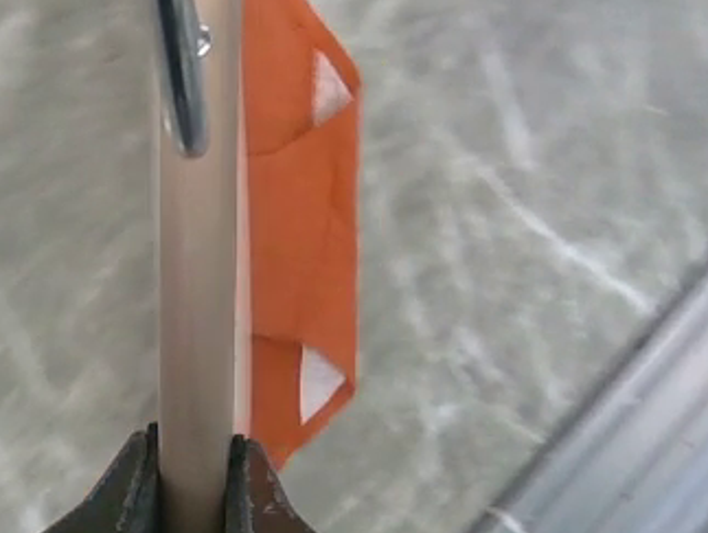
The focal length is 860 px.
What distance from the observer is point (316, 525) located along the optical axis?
0.388 m

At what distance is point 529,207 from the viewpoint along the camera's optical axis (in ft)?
1.444

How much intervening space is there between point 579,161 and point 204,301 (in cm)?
36.5

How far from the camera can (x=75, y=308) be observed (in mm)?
355

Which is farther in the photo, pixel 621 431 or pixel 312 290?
pixel 621 431

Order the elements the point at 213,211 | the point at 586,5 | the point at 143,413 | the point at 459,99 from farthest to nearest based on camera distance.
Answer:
the point at 586,5 → the point at 459,99 → the point at 143,413 → the point at 213,211

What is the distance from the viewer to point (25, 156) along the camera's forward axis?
353 millimetres

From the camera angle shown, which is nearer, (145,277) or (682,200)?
(145,277)

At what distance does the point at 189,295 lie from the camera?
0.116 metres

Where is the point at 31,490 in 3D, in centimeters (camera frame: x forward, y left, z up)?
(34.2, 13.6, -9.4)

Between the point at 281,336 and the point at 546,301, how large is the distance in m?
0.140

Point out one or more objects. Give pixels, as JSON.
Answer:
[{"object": "hanger", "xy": [200, 216]}]

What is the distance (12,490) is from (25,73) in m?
0.176

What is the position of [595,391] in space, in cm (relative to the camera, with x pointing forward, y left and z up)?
(44.7, -12.0, -6.4)

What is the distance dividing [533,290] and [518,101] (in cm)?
9.2

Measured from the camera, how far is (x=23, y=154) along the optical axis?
352mm

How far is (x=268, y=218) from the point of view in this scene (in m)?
0.379

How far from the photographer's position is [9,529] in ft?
1.106
